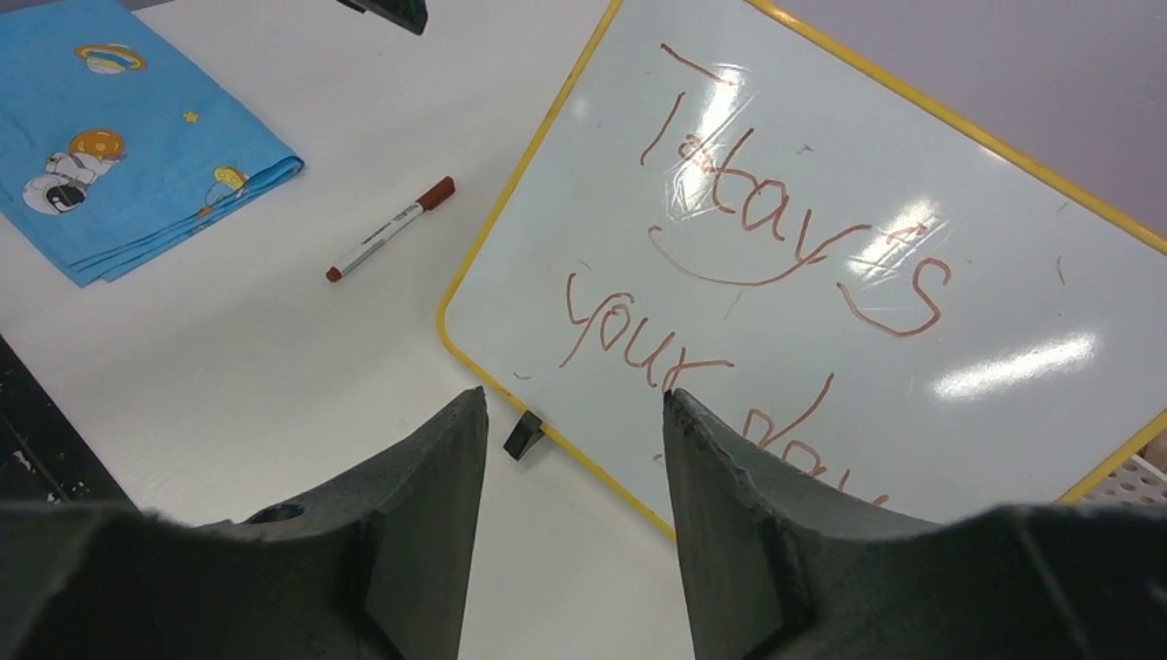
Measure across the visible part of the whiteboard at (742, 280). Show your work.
Physical size ≈ 34.5 cm
Edges: (528, 152), (1089, 487)
Apparent size = √((1089 − 528)² + (487 − 152)²) = 653 px
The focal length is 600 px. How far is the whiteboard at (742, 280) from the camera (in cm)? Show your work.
Distance from the camera = focal length × physical size / apparent size = 600 × 34.5 / 653 = 31.7 cm
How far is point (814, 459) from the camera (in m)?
0.332
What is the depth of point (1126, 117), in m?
0.507
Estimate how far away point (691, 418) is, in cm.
11.7
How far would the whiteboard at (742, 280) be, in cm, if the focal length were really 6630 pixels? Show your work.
Distance from the camera = focal length × physical size / apparent size = 6630 × 34.5 / 653 = 350.3 cm
